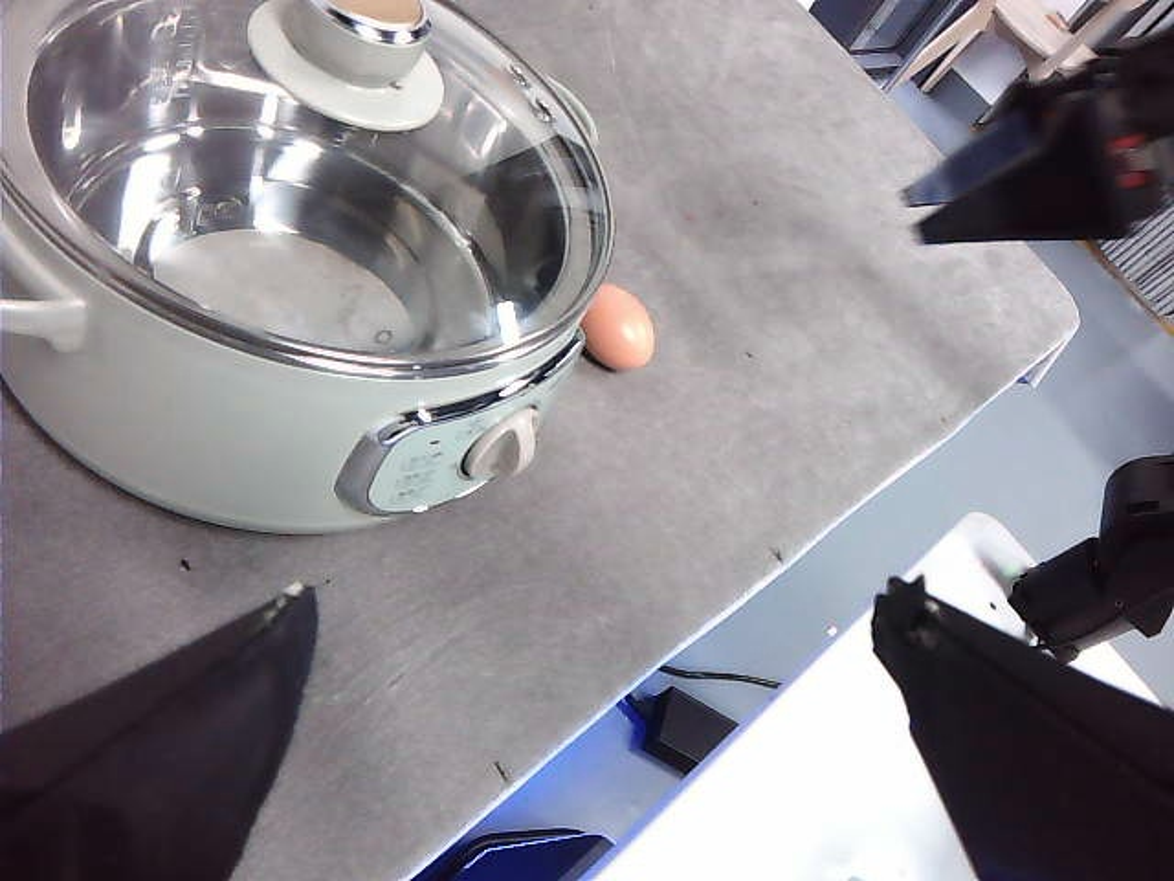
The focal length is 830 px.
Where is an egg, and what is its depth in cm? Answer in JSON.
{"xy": [622, 327], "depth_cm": 51.6}
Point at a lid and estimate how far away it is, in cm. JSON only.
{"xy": [312, 184], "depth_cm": 43.8}
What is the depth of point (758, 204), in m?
0.718
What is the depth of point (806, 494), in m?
0.548
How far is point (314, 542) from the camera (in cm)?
38.0
